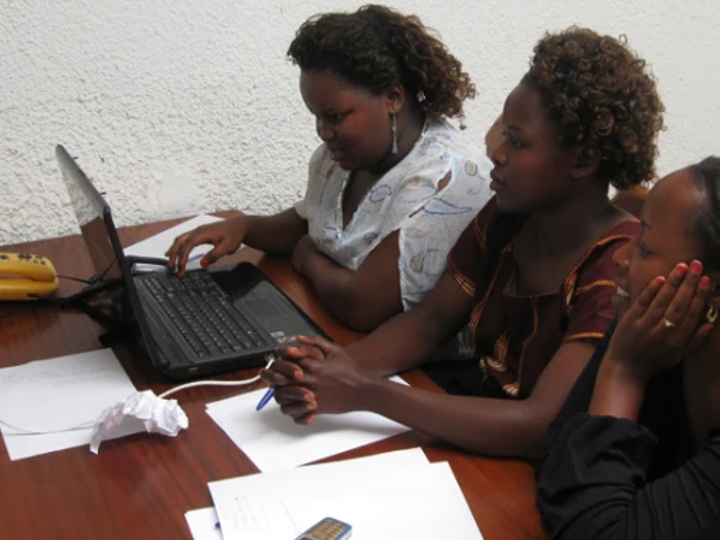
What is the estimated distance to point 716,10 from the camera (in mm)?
2415

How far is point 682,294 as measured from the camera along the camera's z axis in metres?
0.89

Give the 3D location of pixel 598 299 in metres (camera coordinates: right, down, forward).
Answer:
(0.30, 0.04, 1.13)

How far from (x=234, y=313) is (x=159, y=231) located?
1.66ft

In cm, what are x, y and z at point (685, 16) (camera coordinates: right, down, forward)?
(87, -68, 239)

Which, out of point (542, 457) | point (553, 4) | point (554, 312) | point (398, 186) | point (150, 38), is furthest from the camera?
point (553, 4)

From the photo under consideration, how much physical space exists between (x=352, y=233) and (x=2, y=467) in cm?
73

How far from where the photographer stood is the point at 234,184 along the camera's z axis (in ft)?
6.72

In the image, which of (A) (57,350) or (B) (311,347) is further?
(A) (57,350)

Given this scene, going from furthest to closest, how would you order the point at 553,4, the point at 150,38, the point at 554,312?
the point at 553,4
the point at 150,38
the point at 554,312

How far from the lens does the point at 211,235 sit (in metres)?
1.73

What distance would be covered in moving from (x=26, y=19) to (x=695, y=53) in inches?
66.4

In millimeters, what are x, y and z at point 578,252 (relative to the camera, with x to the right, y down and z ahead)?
(303, -23, 1259)

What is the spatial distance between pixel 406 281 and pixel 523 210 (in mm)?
264

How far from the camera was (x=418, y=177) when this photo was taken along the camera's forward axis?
5.04 feet

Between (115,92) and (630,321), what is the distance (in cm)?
126

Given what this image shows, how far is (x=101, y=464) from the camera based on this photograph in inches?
42.5

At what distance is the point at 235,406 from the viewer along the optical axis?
1208 millimetres

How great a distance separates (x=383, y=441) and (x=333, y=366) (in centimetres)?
11

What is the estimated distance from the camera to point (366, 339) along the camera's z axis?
54.2 inches

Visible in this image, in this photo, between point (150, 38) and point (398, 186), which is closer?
point (398, 186)

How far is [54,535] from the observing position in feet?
3.12

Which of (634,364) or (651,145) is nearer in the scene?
(634,364)
